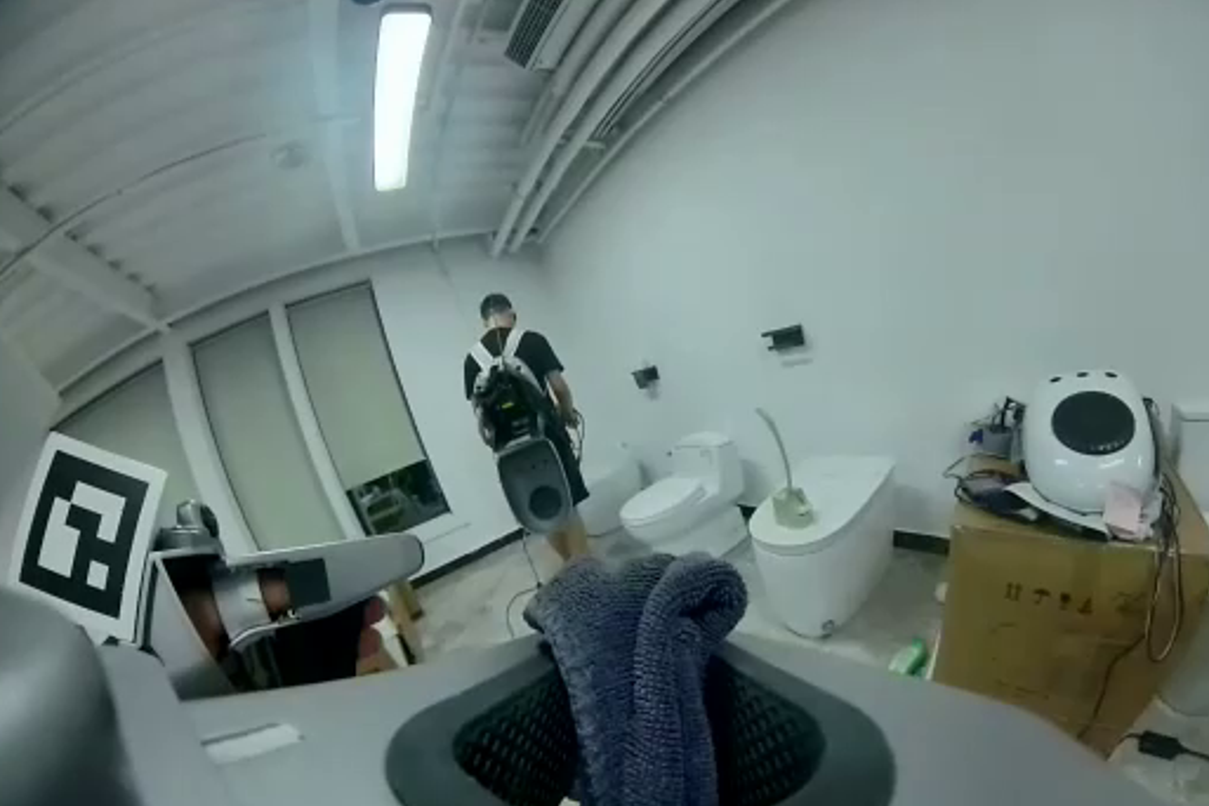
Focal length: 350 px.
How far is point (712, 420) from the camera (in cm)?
225.9
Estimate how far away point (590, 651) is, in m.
0.08
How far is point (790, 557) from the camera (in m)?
1.10
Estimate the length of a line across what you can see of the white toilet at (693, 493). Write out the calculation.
Actual size ≈ 58.2 cm
Opposite edges: (637, 493), (741, 493)
Size in the image = 741 - 637 = 104 px
